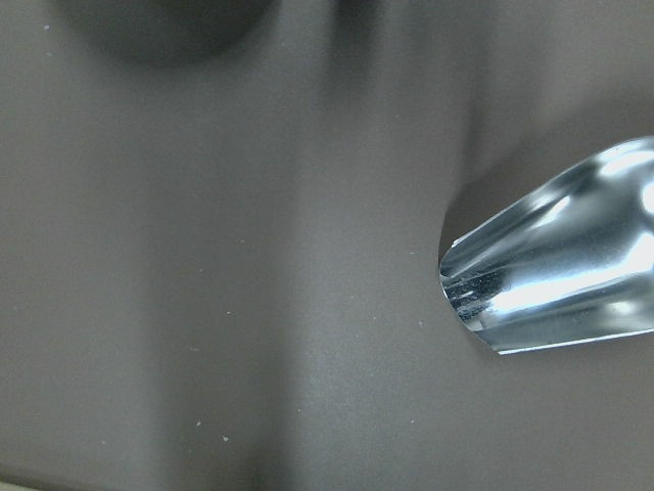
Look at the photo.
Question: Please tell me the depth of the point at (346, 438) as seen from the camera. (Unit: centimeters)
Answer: about 29.5 cm

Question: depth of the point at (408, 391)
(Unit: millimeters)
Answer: about 288 mm

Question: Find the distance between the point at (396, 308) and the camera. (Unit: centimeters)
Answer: about 27.9 cm

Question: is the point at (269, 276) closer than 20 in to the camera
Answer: yes

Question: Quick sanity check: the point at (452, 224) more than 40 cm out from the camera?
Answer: no

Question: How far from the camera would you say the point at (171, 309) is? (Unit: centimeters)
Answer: about 28.6 cm

